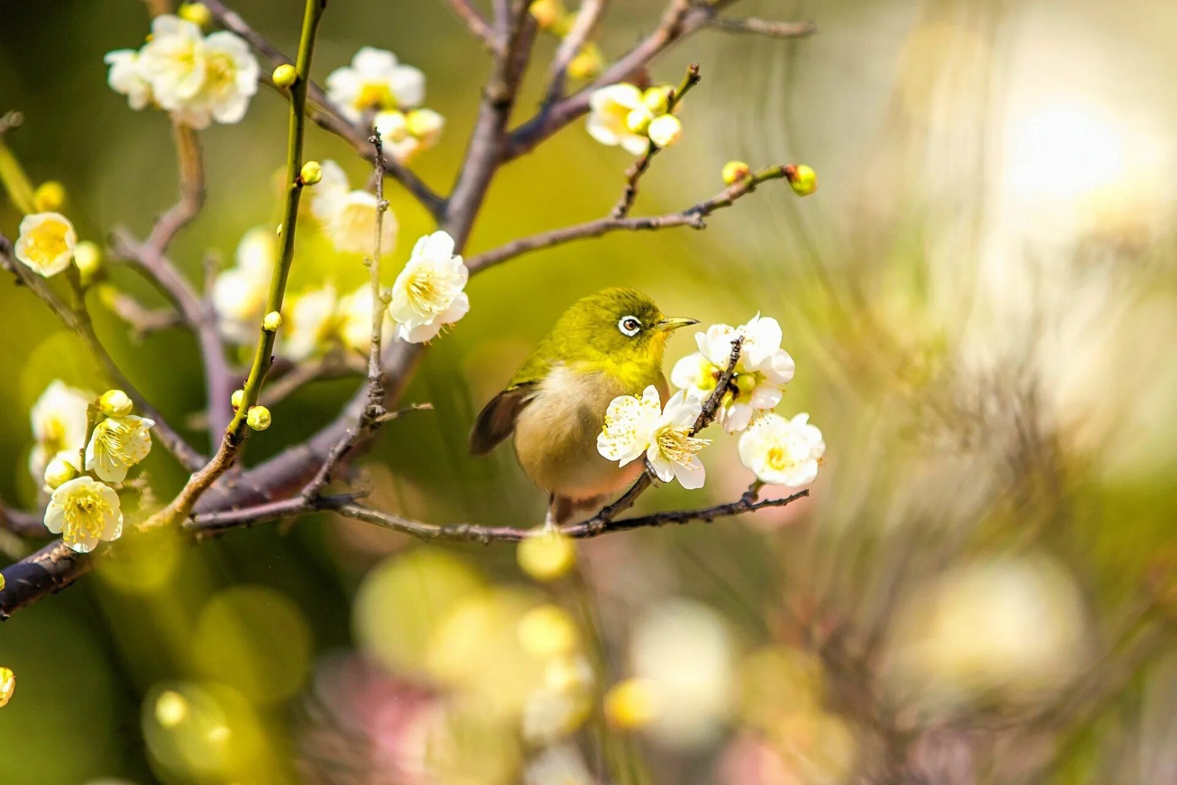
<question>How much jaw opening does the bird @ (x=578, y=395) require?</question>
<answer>roughly 2.2 inches</answer>
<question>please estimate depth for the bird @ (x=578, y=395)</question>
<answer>roughly 23.0 inches</answer>
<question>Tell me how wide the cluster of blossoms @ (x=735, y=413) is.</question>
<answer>roughly 2.2 inches</answer>
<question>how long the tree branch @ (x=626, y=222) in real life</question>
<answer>roughly 4.1 inches</answer>
